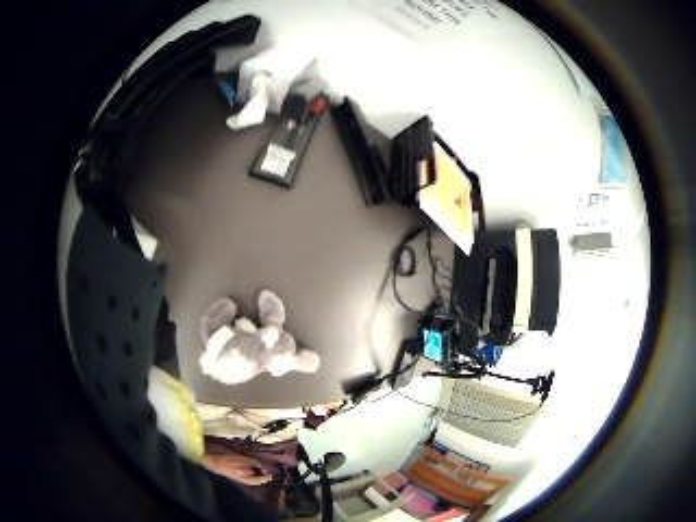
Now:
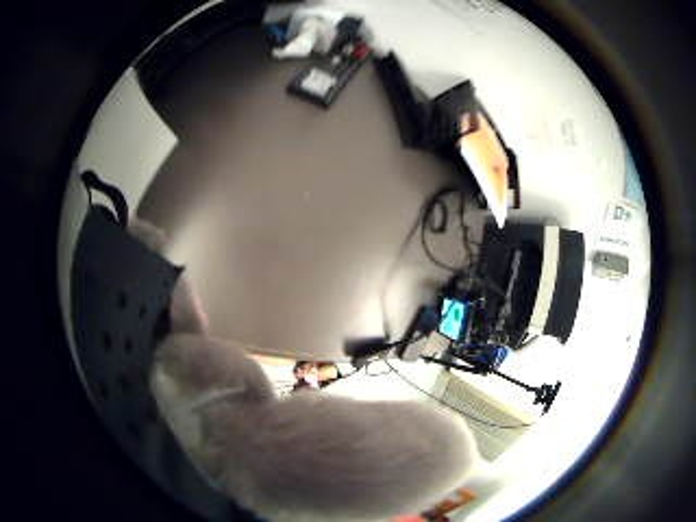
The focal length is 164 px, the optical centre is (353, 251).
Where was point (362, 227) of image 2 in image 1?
[342, 292]
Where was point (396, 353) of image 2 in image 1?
[390, 384]
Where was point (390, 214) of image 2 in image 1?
[365, 274]
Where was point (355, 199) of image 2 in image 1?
[334, 270]
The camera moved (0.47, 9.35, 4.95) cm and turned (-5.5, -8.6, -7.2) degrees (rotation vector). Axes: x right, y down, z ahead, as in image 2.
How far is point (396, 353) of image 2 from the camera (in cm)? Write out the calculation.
In image 1: (390, 384)
Lens distortion: too large to triangulate
Estimated depth ≈ 36.1 cm
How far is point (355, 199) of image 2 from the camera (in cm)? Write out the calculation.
In image 1: (334, 270)
Lens distortion: small
With the camera's turn undone = (334, 270) rotated by (5.5, 8.6, 7.2) degrees = (357, 253)
Parallax in y = 253 - 199 = 54 px
Pixels from centre = 253 - 251 = 2 px
Depth = (focal length × move down - pixels from centre × move ahead) / parallax = (164 × 9.35 - 2 × 4.95) / 54 = (1533.4 - 9.9) / 54 = 1523.5 / 54 = 28.2 cm
